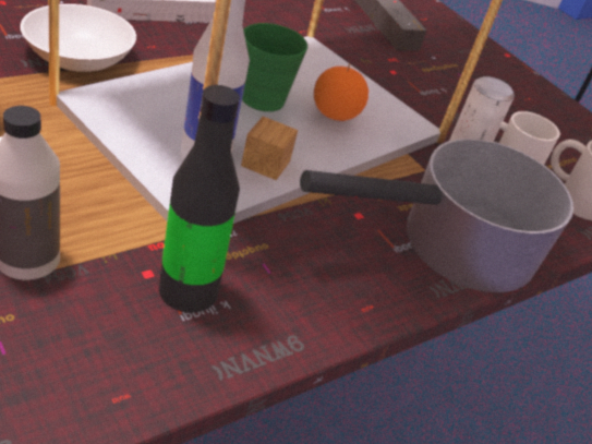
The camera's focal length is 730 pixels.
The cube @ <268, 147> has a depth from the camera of 85.4 cm.
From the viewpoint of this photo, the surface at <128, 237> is 77.6 cm away.
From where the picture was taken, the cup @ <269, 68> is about 93.2 cm away.
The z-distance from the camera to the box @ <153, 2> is 112.4 cm.
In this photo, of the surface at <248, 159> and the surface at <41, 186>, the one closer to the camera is the surface at <41, 186>.
